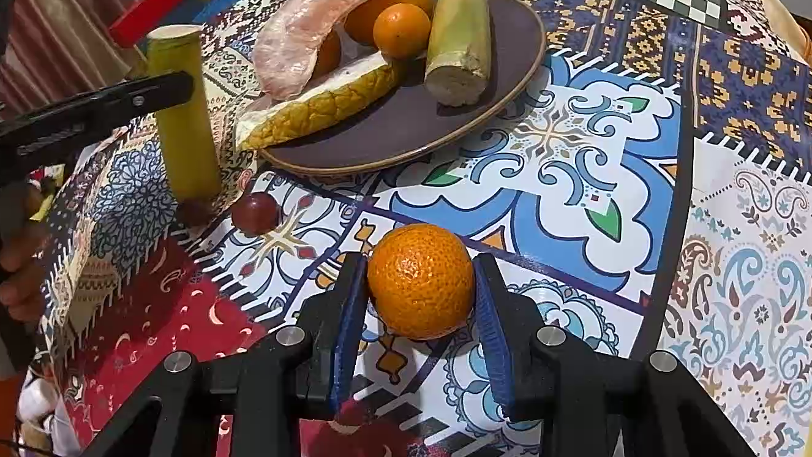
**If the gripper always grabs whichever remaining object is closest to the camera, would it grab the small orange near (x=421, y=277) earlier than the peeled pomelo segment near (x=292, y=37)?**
yes

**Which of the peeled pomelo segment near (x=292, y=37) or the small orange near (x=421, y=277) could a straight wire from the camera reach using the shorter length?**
the small orange

